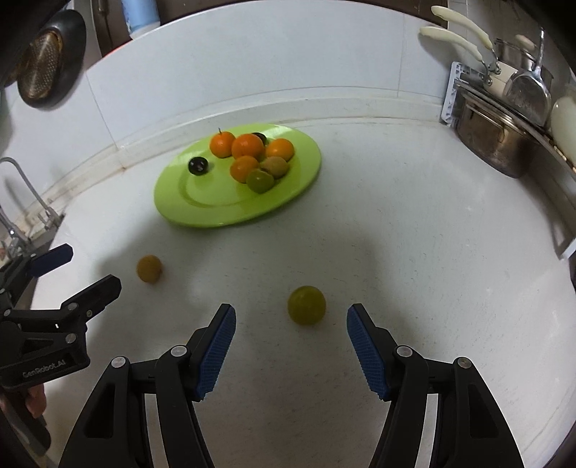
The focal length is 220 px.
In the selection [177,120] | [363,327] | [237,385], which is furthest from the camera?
[177,120]

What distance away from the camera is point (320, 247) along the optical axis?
0.193 meters

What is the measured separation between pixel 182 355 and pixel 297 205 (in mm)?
183

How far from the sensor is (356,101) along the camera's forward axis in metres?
0.334

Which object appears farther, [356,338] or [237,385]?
[237,385]

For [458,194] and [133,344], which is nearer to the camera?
[133,344]

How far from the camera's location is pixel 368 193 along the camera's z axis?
0.230 metres

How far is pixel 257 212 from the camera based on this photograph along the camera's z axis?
0.647 feet

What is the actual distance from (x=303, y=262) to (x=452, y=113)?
1.566 feet

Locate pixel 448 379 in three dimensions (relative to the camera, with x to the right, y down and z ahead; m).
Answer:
(0.059, 0.050, 0.056)

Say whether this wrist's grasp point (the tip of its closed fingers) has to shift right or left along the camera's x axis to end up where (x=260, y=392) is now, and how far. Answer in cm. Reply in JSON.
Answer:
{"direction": "left", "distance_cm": 2.2}

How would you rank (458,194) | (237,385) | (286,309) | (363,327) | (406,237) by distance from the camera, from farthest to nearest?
1. (458,194)
2. (406,237)
3. (286,309)
4. (237,385)
5. (363,327)

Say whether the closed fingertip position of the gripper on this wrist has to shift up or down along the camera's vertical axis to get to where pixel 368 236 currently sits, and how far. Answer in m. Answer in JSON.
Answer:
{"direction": "up", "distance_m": 0.046}

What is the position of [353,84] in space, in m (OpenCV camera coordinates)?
(0.115, -0.299, 0.317)

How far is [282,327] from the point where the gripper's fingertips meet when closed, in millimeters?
34

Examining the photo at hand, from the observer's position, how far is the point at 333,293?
6.57 inches

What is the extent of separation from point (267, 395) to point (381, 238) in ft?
0.531

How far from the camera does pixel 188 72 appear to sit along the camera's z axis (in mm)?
250

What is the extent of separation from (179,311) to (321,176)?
0.209 meters

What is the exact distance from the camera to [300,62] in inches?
10.82

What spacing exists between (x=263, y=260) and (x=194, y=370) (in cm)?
13.0

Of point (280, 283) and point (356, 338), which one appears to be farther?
point (280, 283)

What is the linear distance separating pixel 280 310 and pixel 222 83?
36.0 centimetres

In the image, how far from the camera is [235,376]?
0.440 feet

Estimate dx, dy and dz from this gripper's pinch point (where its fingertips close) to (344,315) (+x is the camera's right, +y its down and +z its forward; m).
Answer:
(0.038, 0.014, 0.027)

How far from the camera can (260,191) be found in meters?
0.226

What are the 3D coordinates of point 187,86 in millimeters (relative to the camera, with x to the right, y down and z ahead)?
(-174, -270, 271)
